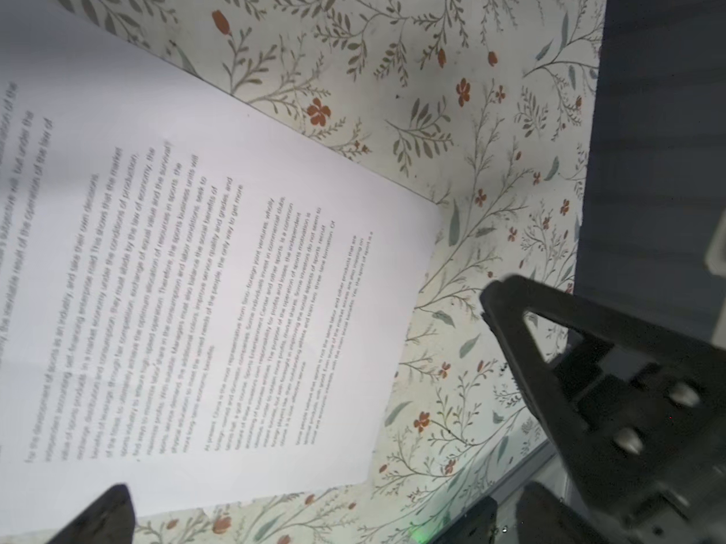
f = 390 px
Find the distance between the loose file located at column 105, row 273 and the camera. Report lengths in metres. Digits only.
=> 0.166
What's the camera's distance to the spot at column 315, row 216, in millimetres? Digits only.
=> 234
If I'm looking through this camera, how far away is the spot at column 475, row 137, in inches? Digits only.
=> 12.4
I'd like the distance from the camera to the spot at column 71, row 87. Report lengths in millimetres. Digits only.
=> 147
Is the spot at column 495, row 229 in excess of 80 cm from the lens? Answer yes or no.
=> No
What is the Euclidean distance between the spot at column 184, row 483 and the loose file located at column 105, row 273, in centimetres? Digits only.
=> 12.1
